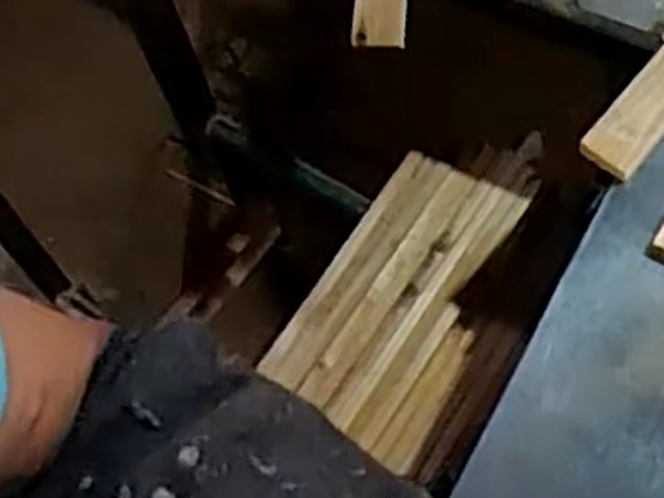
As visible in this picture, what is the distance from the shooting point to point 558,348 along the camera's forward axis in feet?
2.632

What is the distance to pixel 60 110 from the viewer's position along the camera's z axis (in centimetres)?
188.6

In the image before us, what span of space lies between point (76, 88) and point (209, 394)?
1.600m

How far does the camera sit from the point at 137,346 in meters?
0.405

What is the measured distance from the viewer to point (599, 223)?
0.847 m

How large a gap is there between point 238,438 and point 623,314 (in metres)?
0.501

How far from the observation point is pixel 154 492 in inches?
14.46

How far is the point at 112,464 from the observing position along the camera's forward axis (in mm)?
383

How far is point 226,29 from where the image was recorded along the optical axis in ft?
5.909

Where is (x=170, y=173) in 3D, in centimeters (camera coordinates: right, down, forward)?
(-26.4, -12.6, 176.4)

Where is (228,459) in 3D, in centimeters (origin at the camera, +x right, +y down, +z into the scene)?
(-3.5, 7.1, 37.3)

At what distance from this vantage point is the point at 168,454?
0.372 meters

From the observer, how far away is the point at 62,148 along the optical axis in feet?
6.121

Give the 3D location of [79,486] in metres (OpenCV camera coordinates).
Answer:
(-0.087, 0.082, 0.387)
